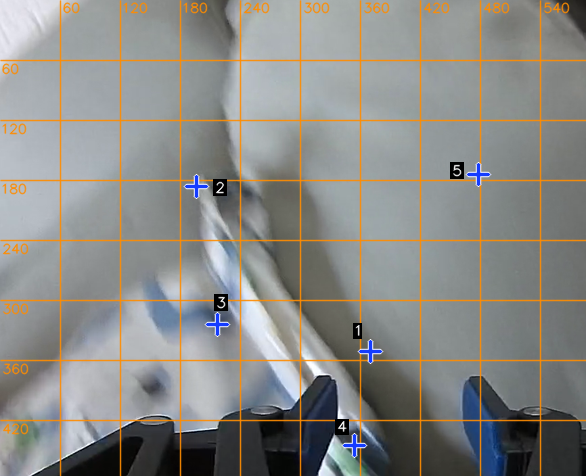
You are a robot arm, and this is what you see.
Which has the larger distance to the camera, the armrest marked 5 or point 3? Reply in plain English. It's point 3.
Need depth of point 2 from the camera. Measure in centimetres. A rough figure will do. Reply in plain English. Close to 52 centimetres.
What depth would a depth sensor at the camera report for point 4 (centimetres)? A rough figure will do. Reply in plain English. 20 centimetres.
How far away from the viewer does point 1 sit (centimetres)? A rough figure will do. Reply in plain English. It's 23 centimetres away.
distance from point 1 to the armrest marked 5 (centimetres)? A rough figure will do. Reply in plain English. About 10 centimetres, straight-line.
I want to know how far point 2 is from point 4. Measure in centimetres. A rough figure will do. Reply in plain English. Roughly 37 centimetres in a straight line.
